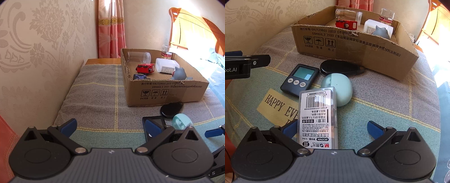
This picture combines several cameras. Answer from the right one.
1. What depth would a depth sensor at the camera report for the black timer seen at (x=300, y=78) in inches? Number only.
7
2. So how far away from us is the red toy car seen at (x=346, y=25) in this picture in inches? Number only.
9
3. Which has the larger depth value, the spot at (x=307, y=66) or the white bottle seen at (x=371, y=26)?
white bottle seen at (x=371, y=26)
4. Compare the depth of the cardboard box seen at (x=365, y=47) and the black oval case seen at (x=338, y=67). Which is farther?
black oval case
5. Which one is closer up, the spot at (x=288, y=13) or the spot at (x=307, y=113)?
spot at (x=307, y=113)
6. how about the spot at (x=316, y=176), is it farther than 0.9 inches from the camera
yes
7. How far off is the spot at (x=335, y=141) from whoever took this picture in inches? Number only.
4
